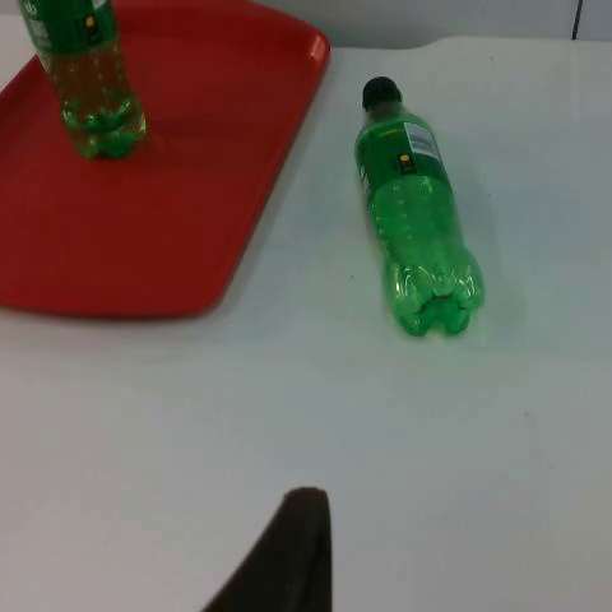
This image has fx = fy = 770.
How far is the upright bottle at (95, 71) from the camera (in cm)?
54.1
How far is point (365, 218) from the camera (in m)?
0.569
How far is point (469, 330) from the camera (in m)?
0.498
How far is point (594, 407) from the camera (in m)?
0.458
